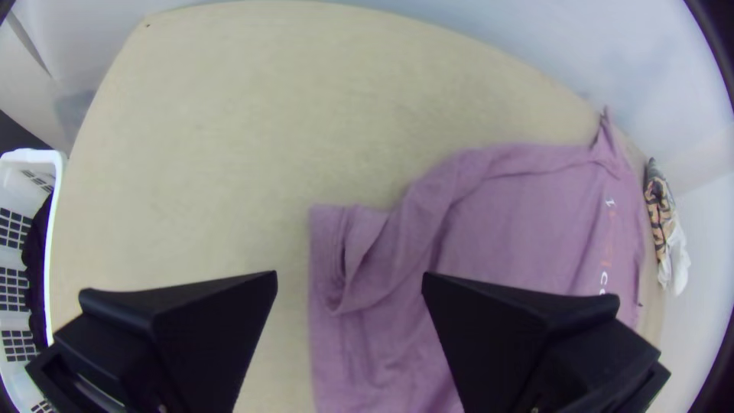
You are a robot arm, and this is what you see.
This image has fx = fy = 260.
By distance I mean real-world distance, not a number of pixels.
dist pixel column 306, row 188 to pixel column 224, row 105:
10.7 cm
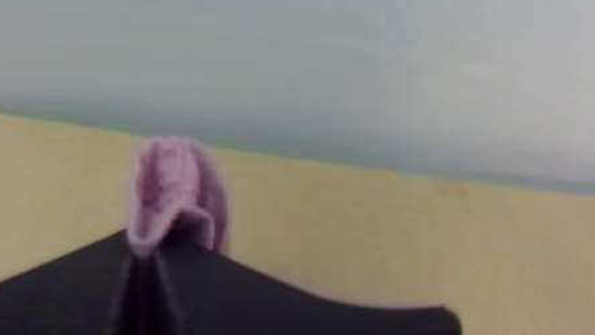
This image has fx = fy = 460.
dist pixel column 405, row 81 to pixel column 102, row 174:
26.4 cm
